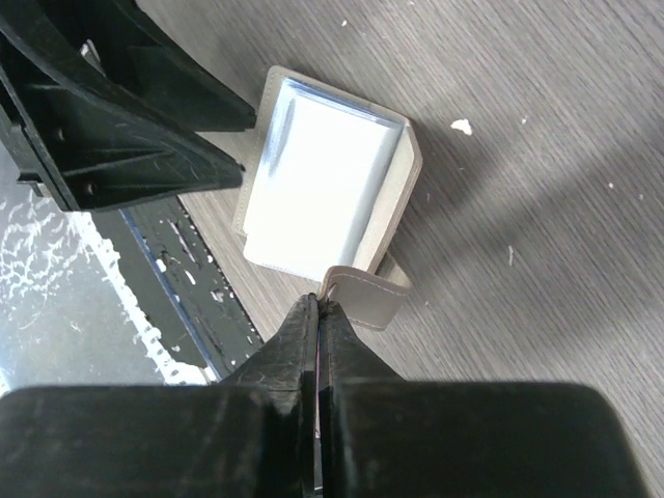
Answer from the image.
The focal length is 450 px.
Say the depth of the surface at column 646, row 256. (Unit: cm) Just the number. 18.3
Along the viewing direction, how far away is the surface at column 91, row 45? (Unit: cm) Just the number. 24.0
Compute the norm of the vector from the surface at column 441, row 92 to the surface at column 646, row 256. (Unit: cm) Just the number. 11.3
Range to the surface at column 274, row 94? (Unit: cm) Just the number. 26.2
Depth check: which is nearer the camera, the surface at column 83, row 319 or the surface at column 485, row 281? surface at column 485, row 281
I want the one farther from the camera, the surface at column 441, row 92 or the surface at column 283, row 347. surface at column 441, row 92
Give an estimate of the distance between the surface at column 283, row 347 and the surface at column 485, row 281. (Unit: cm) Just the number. 14.9
